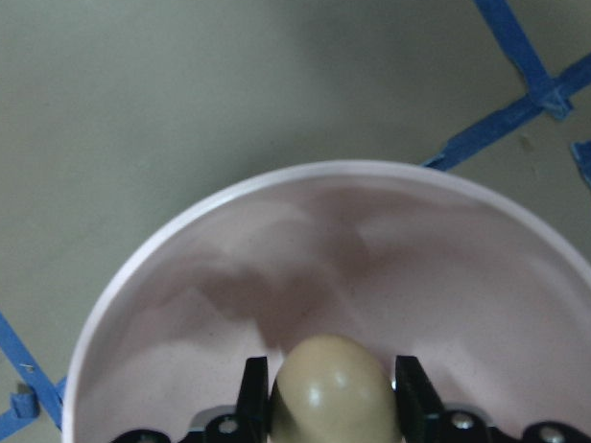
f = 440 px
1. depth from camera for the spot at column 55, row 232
0.18 metres
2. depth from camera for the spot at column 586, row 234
0.17 metres
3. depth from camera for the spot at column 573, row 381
0.14 metres
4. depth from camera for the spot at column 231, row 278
0.16 metres
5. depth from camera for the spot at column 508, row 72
0.17 metres
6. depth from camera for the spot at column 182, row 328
0.16 metres
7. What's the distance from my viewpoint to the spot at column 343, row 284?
0.17 metres
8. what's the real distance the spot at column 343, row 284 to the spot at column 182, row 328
0.06 metres
